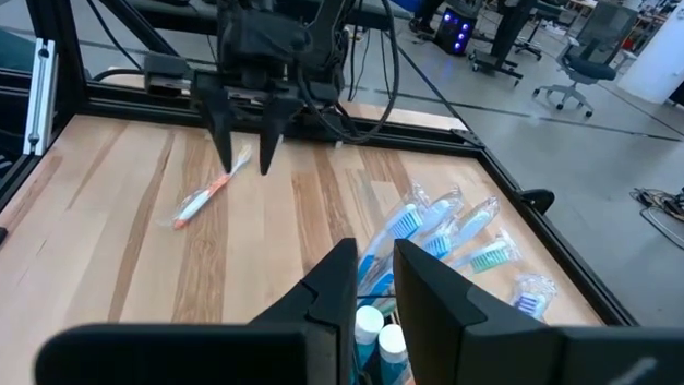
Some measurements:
Measured from the camera, the farther of pixel (415,88) and pixel (584,309) is pixel (415,88).
Comparing pixel (296,33) with the loose orange-and-white toothbrush at pixel (205,196), the nearer to the camera is pixel (296,33).
Seen from the camera, pixel (76,188) lies at a depth of 0.4 meters.
Looking at pixel (573,70) and pixel (654,249), the camera sits closer to pixel (654,249).
